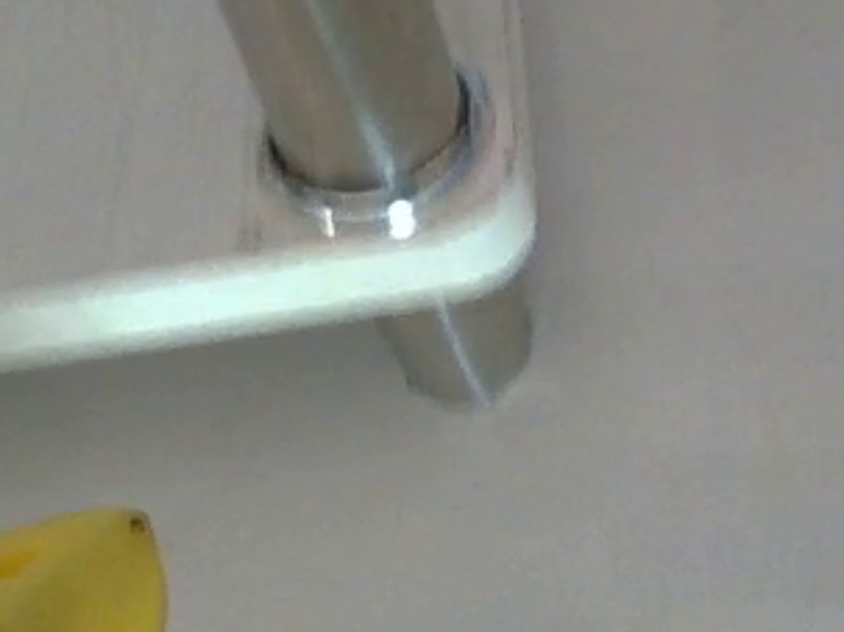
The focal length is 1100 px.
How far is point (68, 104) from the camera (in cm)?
15.2
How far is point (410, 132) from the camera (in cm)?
13.5
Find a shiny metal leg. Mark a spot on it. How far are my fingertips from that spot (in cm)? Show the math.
Where the fingertips would meet: at (581, 569), depth: about 9.4 cm
Shiny metal leg: at (463, 352), depth: about 18.1 cm
Ahead = object depth - fingertip depth = 18.1 - 9.4 = 8.7 cm
Right of the fingertips: about -1.8 cm
Down from the fingertips: about -0.5 cm
Total distance = sqrt(ahead^2 + right^2 + down^2) = sqrt(8.7^2 + (-1.8)^2 + (-0.5)^2) = 8.9 cm
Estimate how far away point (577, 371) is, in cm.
19.0
